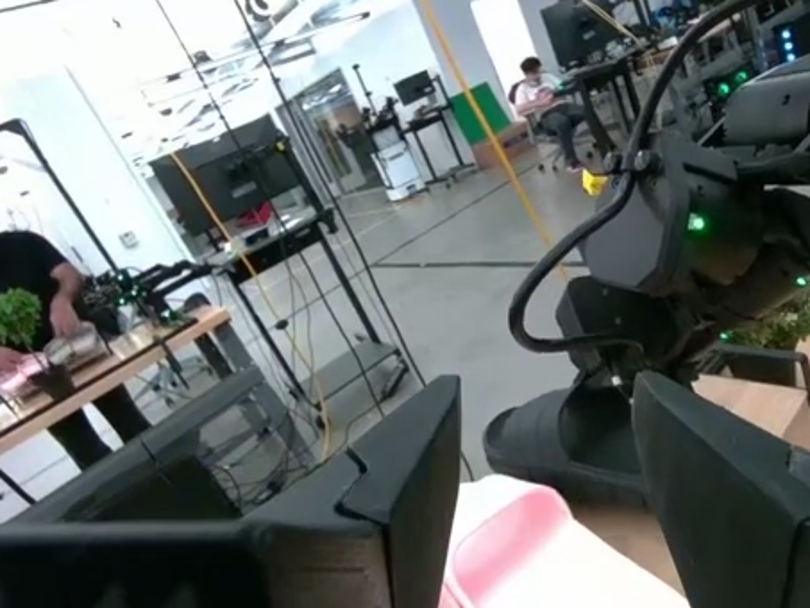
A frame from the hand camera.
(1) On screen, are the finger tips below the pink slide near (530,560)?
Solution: no
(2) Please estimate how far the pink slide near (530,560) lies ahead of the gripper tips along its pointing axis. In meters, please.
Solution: 0.202 m
